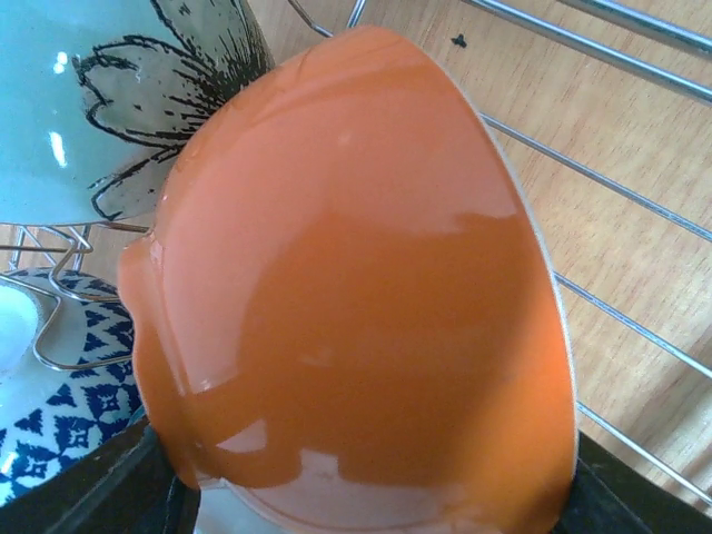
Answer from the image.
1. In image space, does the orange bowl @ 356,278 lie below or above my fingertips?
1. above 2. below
1.
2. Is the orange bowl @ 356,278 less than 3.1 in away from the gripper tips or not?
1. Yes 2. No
1.
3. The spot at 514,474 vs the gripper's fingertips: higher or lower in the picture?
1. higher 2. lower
2.
